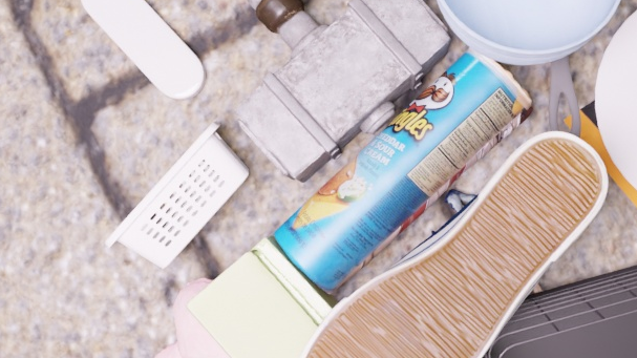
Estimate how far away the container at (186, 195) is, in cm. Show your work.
Opposite edges: (218, 123), (106, 246)
Physical size ≈ 13.6 cm
Size in pixels = sqrt((218 - 106)^2 + (246 - 123)^2) = 166 px
Focal length ≈ 960 px
Distance = focal length * physical size / size in pixels = 960 * 13.6 / 166 = 78.7 cm
